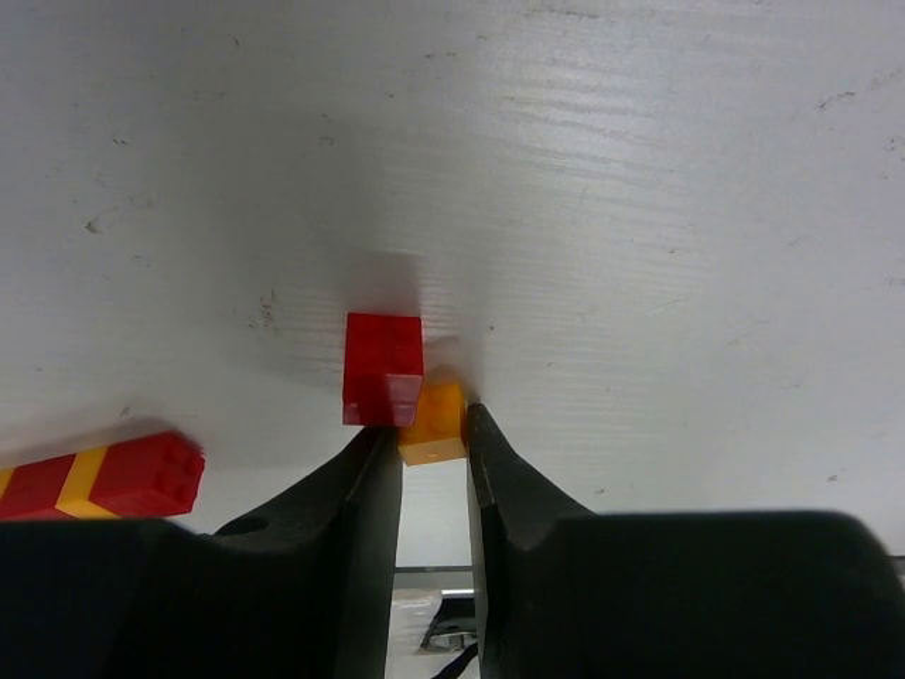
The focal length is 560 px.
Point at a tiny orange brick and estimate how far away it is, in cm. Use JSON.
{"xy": [433, 422], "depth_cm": 13.5}
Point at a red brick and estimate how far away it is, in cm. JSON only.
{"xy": [383, 365], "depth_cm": 11.3}
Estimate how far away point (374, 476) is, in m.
0.10
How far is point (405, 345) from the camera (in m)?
0.12
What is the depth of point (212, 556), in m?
0.04
